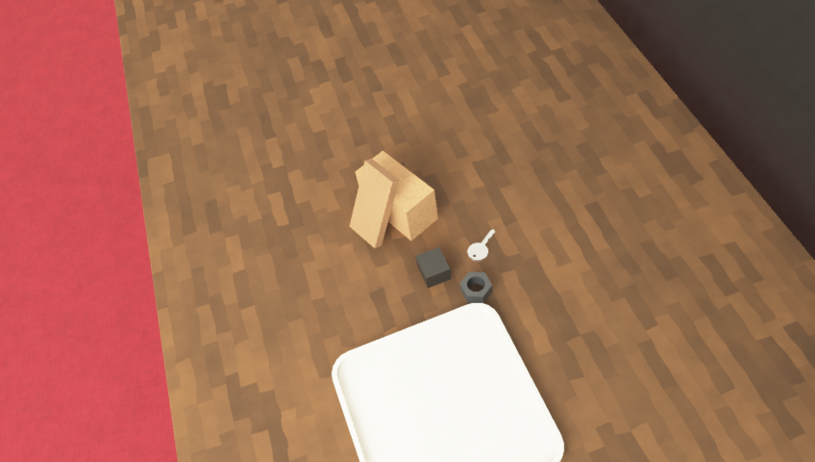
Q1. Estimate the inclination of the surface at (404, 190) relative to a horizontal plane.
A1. 0 degrees

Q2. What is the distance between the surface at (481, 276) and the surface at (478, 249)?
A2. 2 in

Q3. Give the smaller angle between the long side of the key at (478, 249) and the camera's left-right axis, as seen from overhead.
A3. 71 degrees

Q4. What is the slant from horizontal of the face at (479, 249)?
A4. 1 degree

